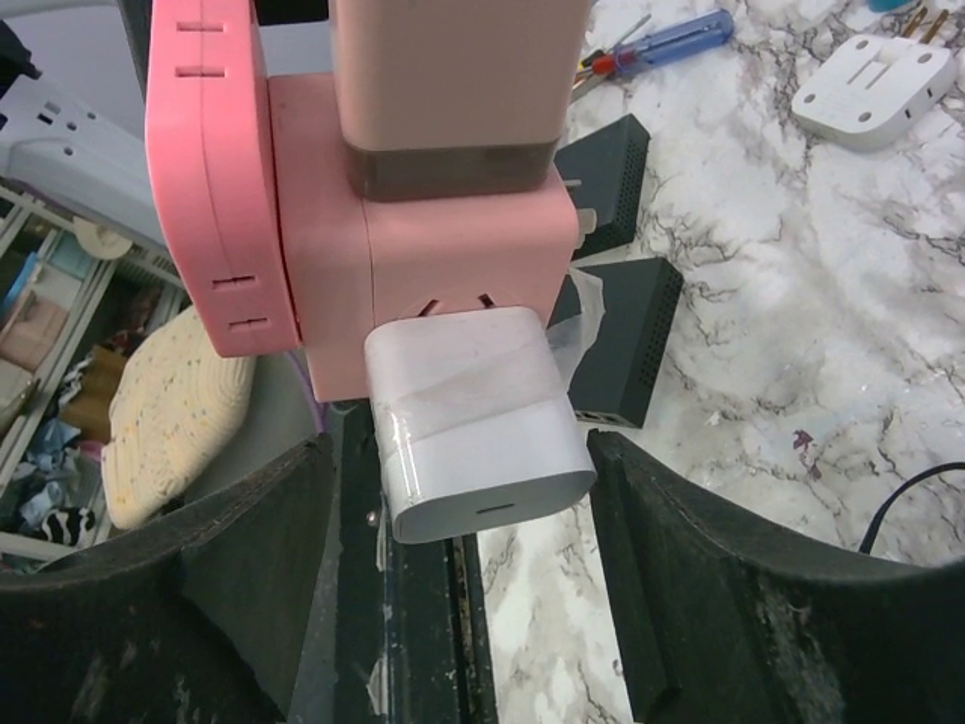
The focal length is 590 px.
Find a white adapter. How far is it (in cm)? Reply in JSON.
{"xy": [878, 83], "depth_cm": 30.4}
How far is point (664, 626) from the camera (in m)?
0.089
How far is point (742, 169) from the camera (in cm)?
36.6
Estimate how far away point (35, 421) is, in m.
2.097
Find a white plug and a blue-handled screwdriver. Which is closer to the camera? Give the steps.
White plug: at (478, 432), depth ≈ 11.1 cm
Blue-handled screwdriver: at (649, 46), depth ≈ 46.2 cm
Compare the depths: 11.1 < 46.2
Answer: white plug
